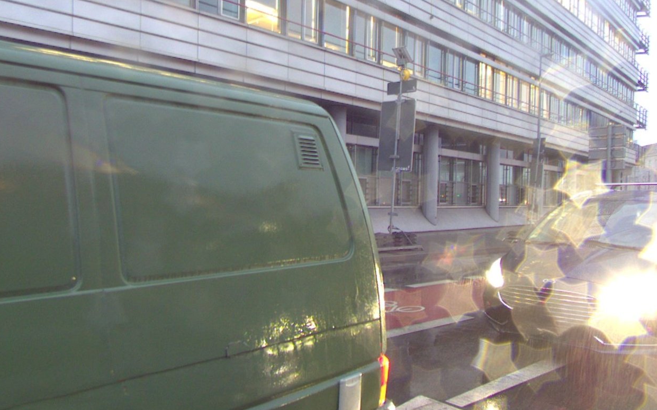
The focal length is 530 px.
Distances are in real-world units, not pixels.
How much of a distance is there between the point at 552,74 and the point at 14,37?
105 feet

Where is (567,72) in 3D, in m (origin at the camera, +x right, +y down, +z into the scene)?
(13.68, -7.35, 31.71)

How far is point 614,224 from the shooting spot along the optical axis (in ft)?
23.6

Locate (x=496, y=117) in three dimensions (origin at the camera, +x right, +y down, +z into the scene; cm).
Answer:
(756, -382, 2469)

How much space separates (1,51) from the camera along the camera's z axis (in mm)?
1212

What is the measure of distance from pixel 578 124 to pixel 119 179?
121 ft

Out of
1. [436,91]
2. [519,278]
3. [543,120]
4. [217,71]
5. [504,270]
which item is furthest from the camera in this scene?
[543,120]

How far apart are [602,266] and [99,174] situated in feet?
16.6

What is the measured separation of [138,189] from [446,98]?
68.4 feet

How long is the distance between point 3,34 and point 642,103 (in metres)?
53.4

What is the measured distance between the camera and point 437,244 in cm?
1751

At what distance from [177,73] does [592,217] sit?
26.6 ft

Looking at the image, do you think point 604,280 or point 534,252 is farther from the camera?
point 534,252

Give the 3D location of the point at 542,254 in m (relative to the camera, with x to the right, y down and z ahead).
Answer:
(2.22, 0.49, 5.73)

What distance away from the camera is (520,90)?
88.5 ft

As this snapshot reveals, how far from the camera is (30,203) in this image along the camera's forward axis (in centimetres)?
113

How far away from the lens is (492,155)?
2642 cm

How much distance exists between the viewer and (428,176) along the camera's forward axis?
2181cm

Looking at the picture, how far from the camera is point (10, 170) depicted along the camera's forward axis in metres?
1.23

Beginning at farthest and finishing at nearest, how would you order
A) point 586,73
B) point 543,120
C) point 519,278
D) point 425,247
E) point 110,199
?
1. point 586,73
2. point 543,120
3. point 425,247
4. point 519,278
5. point 110,199

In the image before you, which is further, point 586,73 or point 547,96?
point 586,73

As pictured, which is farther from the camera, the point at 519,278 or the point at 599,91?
the point at 599,91

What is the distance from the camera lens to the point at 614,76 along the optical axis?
39.7m
